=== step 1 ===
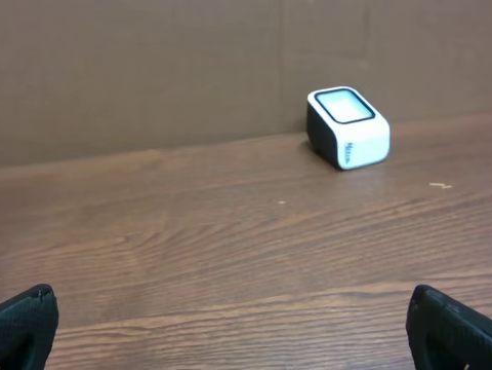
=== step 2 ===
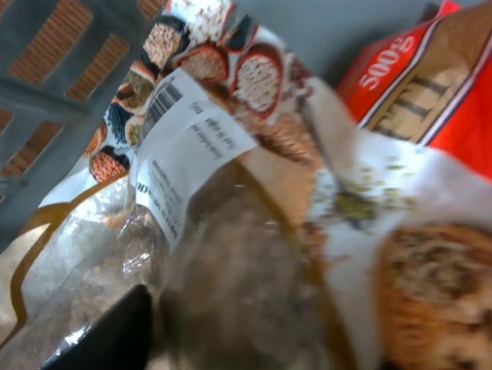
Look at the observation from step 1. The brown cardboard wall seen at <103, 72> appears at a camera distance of 21.5 inches.
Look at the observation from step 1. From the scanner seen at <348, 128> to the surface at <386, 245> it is 7.4 inches.
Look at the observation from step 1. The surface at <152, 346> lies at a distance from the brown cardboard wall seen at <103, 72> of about 17.9 inches.
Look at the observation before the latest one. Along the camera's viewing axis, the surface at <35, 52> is 20.3 inches out.
